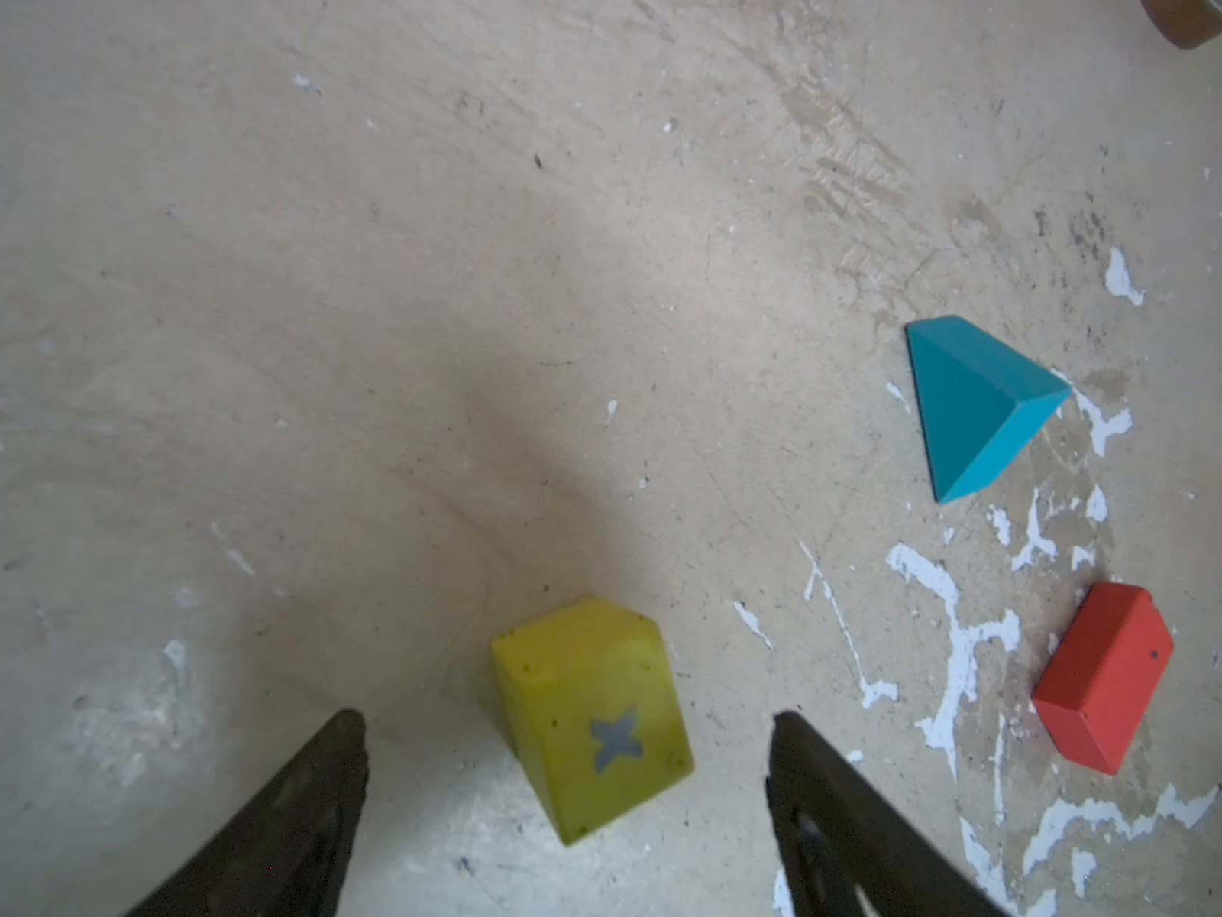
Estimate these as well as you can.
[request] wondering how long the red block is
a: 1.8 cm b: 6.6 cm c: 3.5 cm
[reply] b
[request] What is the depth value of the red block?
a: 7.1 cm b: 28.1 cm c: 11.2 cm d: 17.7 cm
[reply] d
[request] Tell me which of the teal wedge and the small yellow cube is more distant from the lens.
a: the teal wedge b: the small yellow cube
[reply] a
